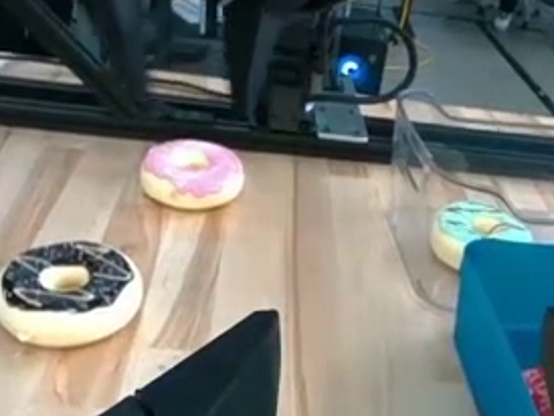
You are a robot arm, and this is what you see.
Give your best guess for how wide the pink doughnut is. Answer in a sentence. To fit around the pink doughnut, the fingers should spread 3.1 in.
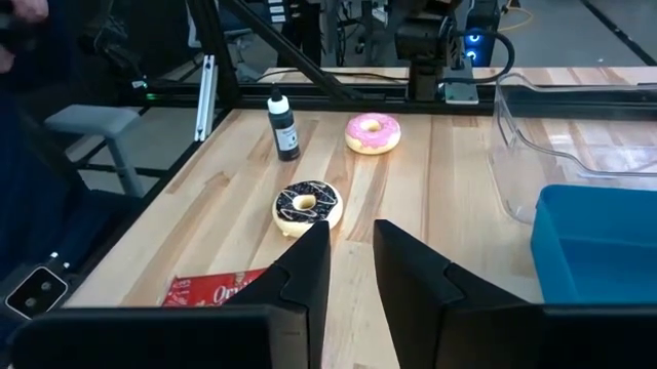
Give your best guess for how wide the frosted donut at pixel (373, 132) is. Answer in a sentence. To fit around the frosted donut at pixel (373, 132), the fingers should spread 3.1 in.
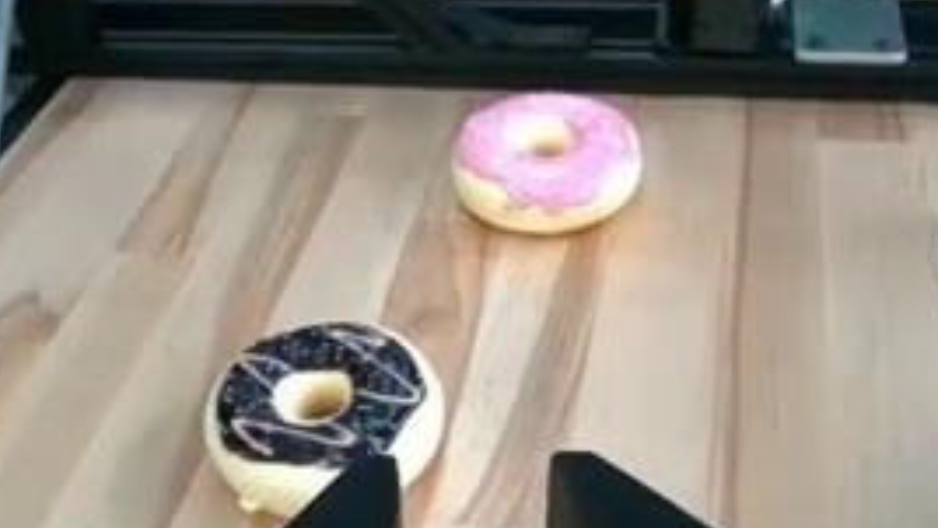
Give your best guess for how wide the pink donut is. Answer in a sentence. To fit around the pink donut, the fingers should spread 3.1 in.
